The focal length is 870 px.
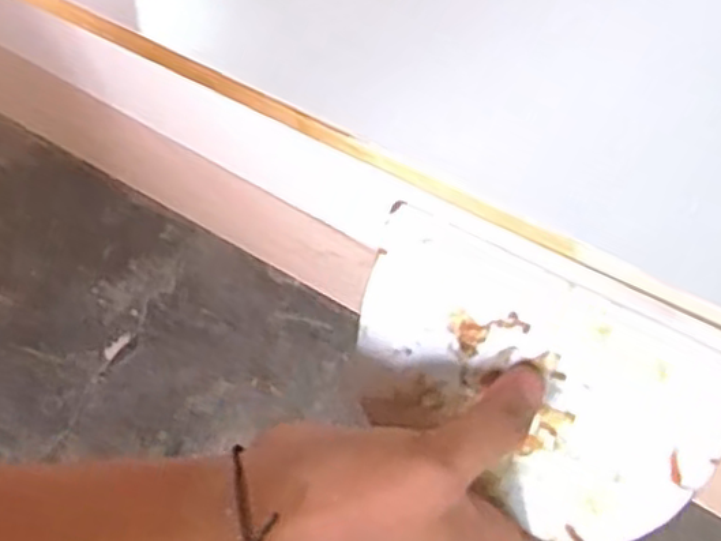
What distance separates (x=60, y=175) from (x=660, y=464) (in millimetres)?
827

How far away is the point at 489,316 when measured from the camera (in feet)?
1.100

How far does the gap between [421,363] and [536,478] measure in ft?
0.224

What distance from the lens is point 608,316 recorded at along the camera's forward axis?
0.314 metres

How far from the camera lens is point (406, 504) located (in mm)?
314

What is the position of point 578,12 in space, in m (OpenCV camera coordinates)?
(0.157, -0.186, 0.622)

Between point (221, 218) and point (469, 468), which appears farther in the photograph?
point (221, 218)

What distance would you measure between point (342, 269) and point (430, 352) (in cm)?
48.7

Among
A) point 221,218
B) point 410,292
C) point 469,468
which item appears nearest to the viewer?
point 469,468

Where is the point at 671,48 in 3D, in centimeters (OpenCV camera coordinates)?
(22.0, -15.7, 61.1)

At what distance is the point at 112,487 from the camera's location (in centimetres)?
31.1

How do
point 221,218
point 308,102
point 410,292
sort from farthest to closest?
point 221,218
point 308,102
point 410,292

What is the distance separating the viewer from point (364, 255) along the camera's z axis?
758 millimetres

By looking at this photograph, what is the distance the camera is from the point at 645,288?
0.313m

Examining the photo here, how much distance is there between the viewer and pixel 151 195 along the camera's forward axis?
3.190 ft

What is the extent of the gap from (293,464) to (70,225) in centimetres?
72.5

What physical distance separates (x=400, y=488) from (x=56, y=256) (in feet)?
2.438

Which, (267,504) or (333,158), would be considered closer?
(267,504)

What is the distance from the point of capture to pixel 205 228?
97.2cm

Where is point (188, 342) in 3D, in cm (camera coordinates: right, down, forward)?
(-18.4, 7.7, 92.9)

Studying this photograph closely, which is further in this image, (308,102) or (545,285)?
(308,102)

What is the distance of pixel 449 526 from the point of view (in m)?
0.329

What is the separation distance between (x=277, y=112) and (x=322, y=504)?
14.8 centimetres
